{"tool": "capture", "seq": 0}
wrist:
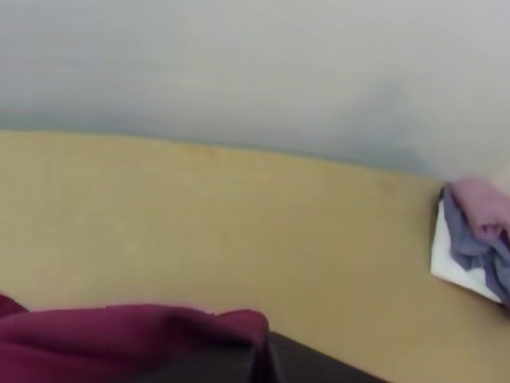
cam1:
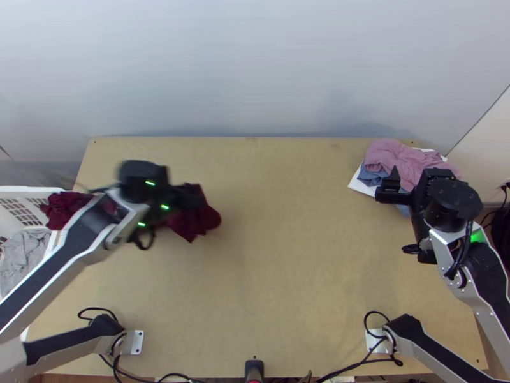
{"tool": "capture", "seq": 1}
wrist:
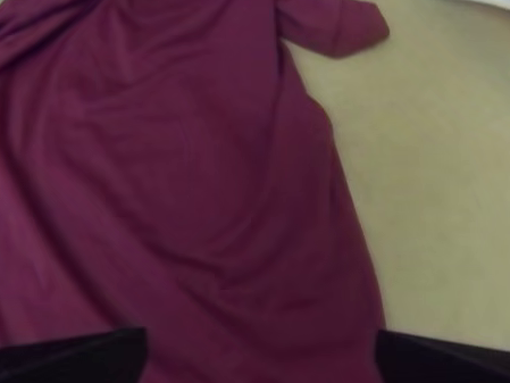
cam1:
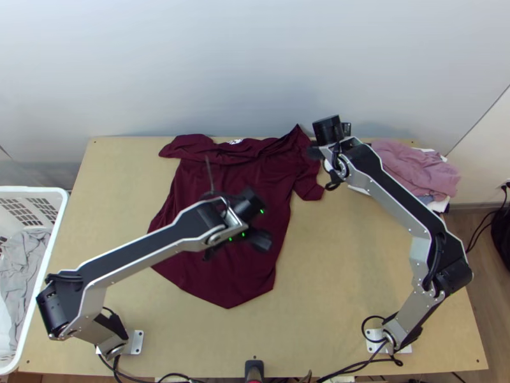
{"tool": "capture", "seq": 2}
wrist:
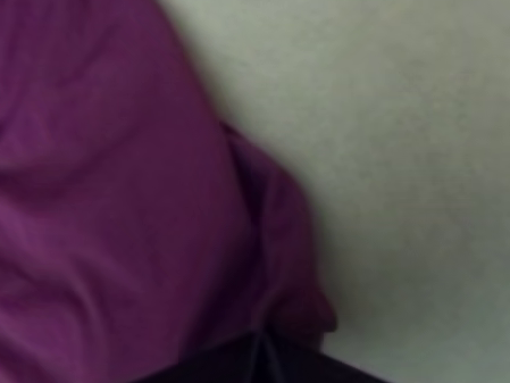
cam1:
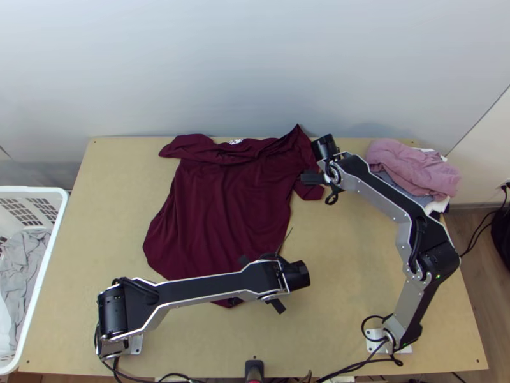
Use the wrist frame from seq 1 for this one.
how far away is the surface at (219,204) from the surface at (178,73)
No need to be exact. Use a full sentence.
The distance of the surface at (178,73) from the surface at (219,204) is about 11 centimetres.
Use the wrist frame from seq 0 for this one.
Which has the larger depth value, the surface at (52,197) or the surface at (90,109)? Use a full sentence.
Between the surface at (52,197) and the surface at (90,109), the one lying at greater depth is the surface at (90,109).
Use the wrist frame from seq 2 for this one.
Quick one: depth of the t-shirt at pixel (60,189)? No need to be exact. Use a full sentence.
The depth of the t-shirt at pixel (60,189) is 14 centimetres.
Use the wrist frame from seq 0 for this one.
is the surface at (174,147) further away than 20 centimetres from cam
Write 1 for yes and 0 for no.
1
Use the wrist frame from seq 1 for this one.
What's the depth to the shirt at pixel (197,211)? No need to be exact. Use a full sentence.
Judging by eye, the shirt at pixel (197,211) is 25 centimetres from the camera.
